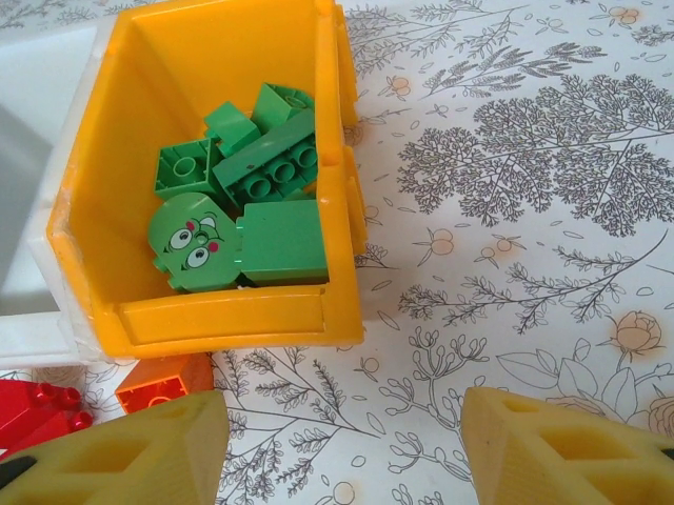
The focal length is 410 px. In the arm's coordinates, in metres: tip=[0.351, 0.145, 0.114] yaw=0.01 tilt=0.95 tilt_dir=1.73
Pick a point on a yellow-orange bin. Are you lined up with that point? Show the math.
Yellow-orange bin: pixel (181, 57)
Spot straight below the gripper: (392, 438)
Gap right in the picture ≈ -0.098 m
Gap up in the picture ≈ 0.197 m
Picture right, in the arm's axes = (cos(yaw), sin(yaw)) = (cos(0.01), sin(0.01)) = (1.000, 0.010)
Picture up, in the arm's axes = (-sin(yaw), cos(yaw)) = (-0.010, 1.000)
Move = gap right · picture right + gap up · picture up = -0.098 · (1.000, 0.010) + 0.197 · (-0.010, 1.000) = (-0.100, 0.196) m
Goal = tip + move = (0.351, 0.145) + (-0.100, 0.196) = (0.251, 0.341) m
Length of the move = √((-0.100)² + 0.196²) = 0.220 m
Lined up (within 0.02 m)? 0.220 ≥ 0.02, so no
